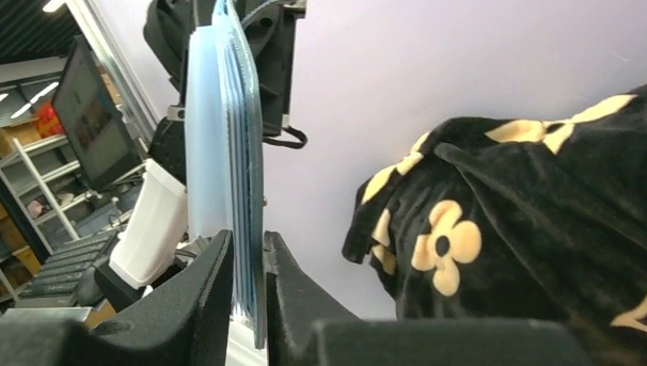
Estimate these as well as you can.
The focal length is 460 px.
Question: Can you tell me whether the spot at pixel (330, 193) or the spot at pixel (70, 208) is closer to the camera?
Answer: the spot at pixel (330, 193)

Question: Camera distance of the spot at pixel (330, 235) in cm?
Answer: 79.2 cm

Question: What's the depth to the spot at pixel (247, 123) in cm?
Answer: 13.4 cm

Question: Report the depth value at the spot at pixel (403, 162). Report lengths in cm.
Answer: 63.3 cm

